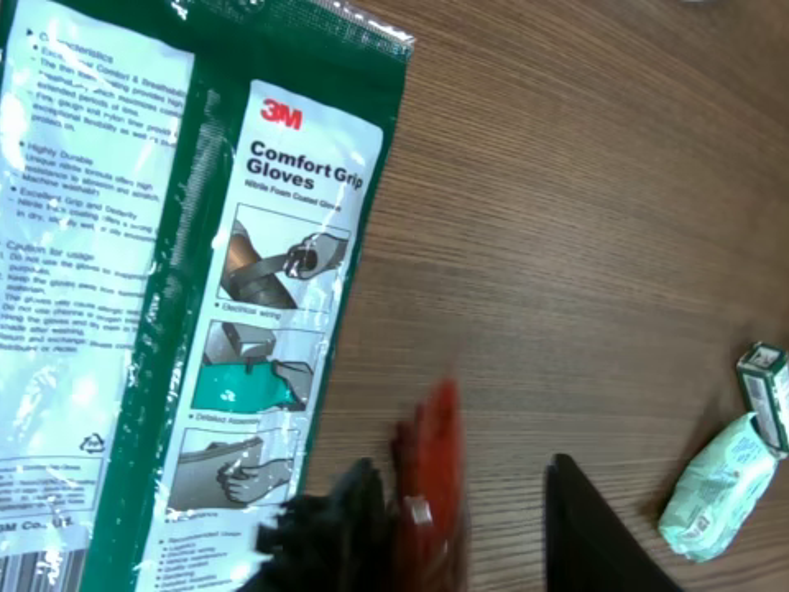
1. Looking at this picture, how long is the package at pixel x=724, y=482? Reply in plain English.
The longest visible dimension of the package at pixel x=724, y=482 is 11.2 cm.
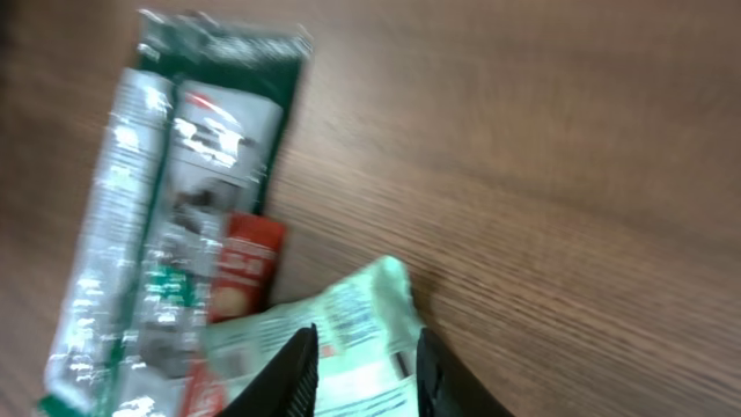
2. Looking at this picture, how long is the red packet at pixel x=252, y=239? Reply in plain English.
The longest visible dimension of the red packet at pixel x=252, y=239 is 5.8 cm.
